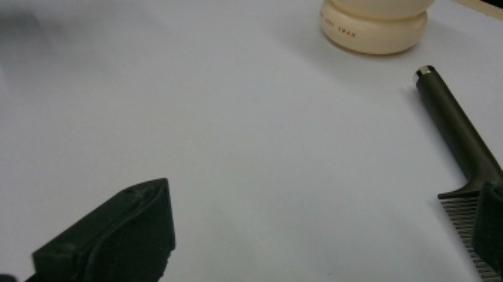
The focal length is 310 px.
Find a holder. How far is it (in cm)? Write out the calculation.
Location: (375, 24)
Edges: (321, 27), (423, 27)
Size in the image = 423 − 321 = 102 px
True size ≈ 9.3 cm
Depth = focal length × true size ÷ size in the image = 310 × 9.3 ÷ 102 = 28.3 cm
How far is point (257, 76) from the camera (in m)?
0.260
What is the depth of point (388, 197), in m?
0.182
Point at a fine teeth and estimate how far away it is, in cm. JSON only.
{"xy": [486, 278], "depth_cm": 15.1}
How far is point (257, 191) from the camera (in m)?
0.181
